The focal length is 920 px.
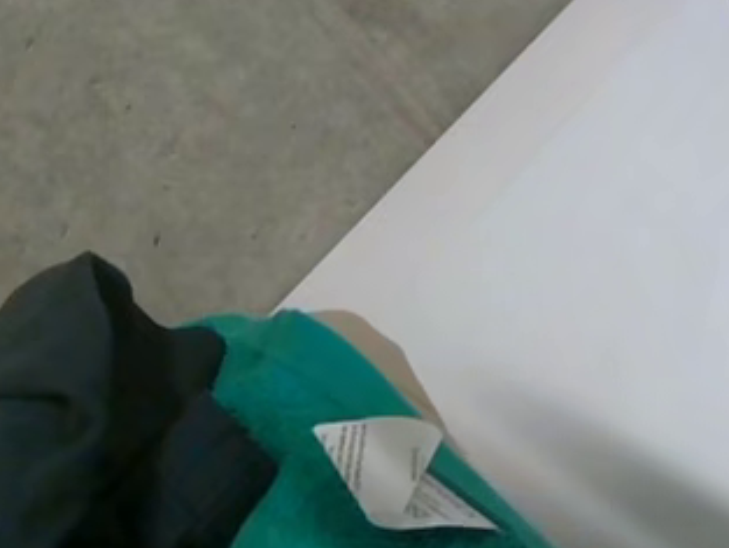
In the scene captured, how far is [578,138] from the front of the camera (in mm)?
505

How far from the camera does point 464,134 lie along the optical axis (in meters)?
0.673

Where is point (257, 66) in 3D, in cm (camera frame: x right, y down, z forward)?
(-7.9, -15.3, 66.2)

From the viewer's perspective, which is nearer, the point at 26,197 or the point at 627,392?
the point at 627,392

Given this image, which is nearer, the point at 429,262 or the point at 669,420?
the point at 669,420

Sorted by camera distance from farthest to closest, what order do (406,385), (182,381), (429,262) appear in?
(429,262), (182,381), (406,385)

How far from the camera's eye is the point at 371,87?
0.691m

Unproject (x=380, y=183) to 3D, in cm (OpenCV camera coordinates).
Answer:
(1.2, -7.1, 70.5)

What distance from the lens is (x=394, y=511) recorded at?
217 millimetres

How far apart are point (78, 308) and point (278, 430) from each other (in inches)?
3.63

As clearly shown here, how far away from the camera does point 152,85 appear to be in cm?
64.2

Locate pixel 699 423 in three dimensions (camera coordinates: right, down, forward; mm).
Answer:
(103, 45, 291)

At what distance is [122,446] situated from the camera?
28.6cm

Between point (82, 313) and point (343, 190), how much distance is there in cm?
39.3

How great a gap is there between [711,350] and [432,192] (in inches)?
13.17

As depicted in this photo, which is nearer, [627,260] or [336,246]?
[627,260]

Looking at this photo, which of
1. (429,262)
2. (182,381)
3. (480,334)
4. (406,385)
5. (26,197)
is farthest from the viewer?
(26,197)

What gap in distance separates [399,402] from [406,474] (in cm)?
4.9

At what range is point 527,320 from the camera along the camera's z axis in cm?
40.5

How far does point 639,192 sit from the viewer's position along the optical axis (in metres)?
0.413

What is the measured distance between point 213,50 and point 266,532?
1.525 ft

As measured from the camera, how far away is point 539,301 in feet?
1.344

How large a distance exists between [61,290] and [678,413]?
0.721 ft
